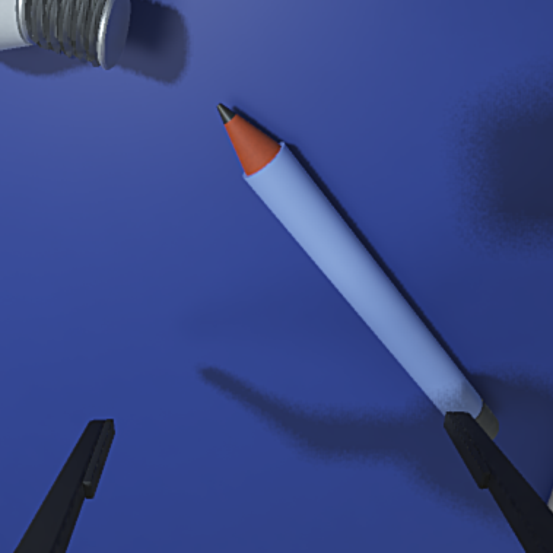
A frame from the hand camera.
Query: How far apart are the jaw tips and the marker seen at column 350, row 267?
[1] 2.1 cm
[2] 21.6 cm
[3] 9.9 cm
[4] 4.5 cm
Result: [4]
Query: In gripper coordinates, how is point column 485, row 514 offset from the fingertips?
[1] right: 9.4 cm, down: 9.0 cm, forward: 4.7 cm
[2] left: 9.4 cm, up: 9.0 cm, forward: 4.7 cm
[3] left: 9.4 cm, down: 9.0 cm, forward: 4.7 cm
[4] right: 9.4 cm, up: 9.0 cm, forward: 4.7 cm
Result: [1]
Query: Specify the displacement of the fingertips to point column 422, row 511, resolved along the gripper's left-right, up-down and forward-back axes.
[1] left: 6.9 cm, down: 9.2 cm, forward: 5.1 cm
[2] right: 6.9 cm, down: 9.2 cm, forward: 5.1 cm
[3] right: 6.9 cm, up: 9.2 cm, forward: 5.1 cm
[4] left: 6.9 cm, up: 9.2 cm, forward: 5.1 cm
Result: [2]
